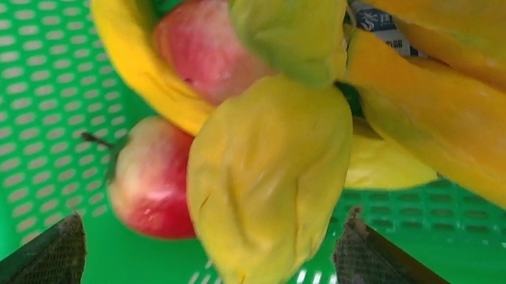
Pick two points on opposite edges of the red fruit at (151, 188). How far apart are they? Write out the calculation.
Actual size ≈ 5.6 cm
Opposite edges: (150, 117), (152, 236)
Size in pixels = √((152 - 150)² + (236 - 117)²) = 119 px
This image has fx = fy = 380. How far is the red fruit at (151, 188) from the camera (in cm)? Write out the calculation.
Distance from the camera = focal length · actual size / size in pixels = 380 · 5.6 / 119 = 17.9 cm
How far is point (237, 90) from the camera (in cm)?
12.5
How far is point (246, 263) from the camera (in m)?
0.113
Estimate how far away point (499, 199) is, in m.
0.107
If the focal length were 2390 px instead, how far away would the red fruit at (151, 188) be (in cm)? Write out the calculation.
Distance from the camera = focal length · actual size / size in pixels = 2390 · 5.6 / 119 = 112.5 cm
